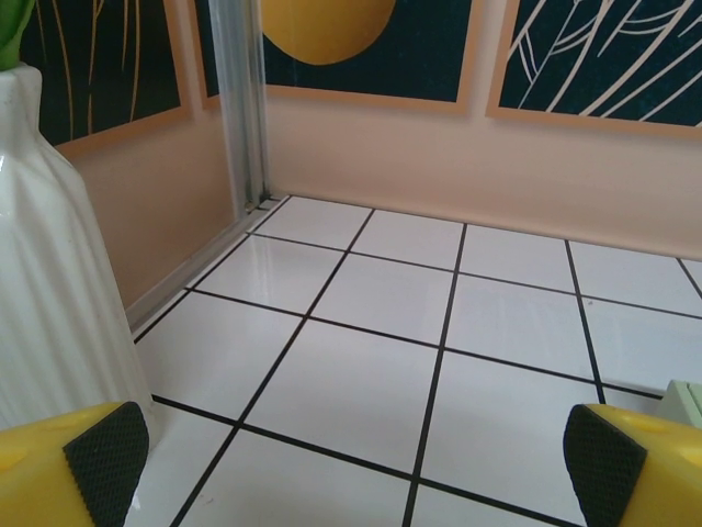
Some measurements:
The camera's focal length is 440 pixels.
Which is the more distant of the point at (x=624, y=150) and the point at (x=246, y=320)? point at (x=624, y=150)
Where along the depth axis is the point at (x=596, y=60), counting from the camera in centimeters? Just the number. 38.8
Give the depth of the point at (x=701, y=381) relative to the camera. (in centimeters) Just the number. 27.7
